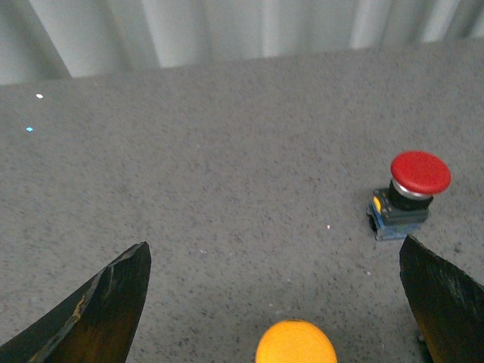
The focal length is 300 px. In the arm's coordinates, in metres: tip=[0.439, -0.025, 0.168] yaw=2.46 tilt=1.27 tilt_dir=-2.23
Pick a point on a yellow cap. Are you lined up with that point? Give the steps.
Yellow cap: at (291, 340)
Where the gripper would land if lowered vertically: (269, 352)
Gap right in the picture ≈ 0.009 m
Gap up in the picture ≈ -0.013 m, after correcting for the viewing angle (in raw pixels, the point is above the landing spot)
Picture right, in the arm's axes = (cos(yaw), sin(yaw)) = (cos(2.46), sin(2.46)) = (-0.777, 0.630)
Picture up, in the arm's axes = (-sin(yaw), cos(yaw)) = (-0.630, -0.777)
Move = gap right · picture right + gap up · picture up = 0.009 · (-0.777, 0.630) + (-0.013) · (-0.630, -0.777) = (0.001, 0.016) m
Goal = tip + move = (0.439, -0.025) + (0.001, 0.016) = (0.440, -0.009) m
Length of the move = √(0.001² + 0.016²) = 0.016 m
Lined up (within 0.02 m)? 0.016 < 0.02, so yes
